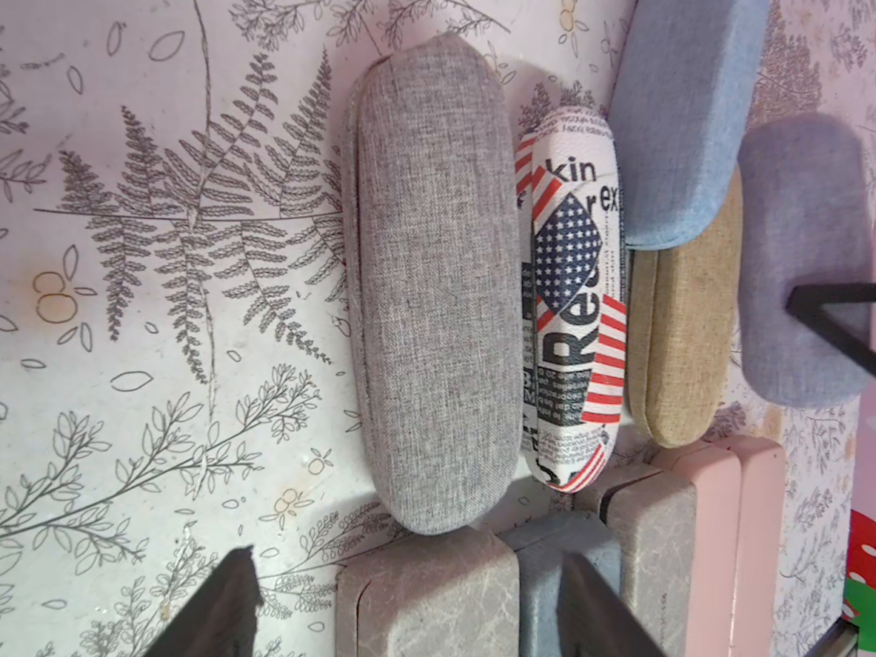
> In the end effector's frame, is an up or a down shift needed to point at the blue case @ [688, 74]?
Up.
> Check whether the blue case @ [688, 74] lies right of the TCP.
Yes.
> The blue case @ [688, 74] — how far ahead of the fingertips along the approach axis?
Approx. 17.7 centimeters.
